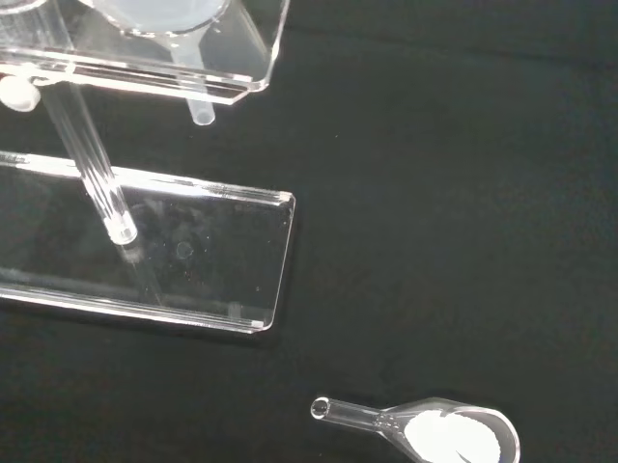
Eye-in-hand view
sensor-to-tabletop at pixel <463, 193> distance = 15.7 in
